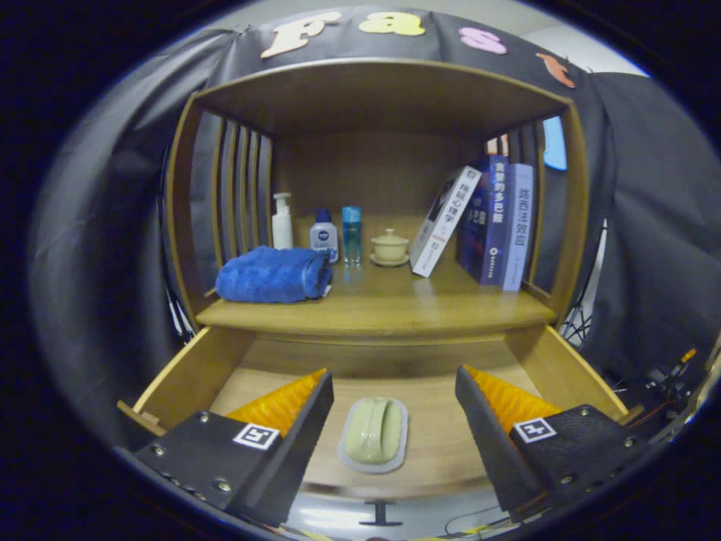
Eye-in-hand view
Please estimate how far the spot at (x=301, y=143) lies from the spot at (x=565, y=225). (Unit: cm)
The distance is about 59 cm.
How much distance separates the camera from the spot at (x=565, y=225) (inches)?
Around 10 in.
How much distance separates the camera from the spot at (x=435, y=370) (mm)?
It's roughly 336 mm from the lens.
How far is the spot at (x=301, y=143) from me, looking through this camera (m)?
Depth: 0.53 m.
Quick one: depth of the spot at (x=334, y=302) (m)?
0.35 m.
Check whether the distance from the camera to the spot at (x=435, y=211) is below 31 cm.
no
